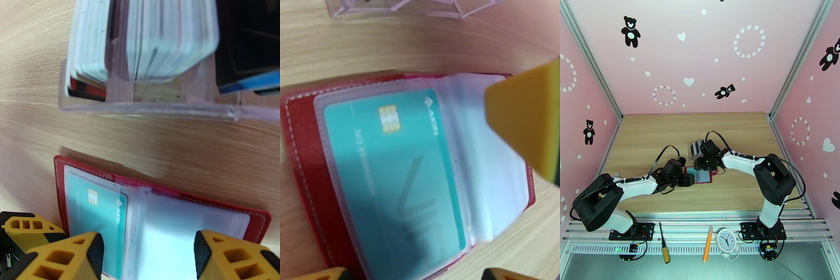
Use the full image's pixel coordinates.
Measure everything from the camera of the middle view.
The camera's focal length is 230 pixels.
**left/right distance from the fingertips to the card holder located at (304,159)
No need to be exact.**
About 4 cm left, I think.

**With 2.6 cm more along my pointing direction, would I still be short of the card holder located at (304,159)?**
No

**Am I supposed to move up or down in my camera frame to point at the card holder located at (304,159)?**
Shift up, then it points at the card holder located at (304,159).

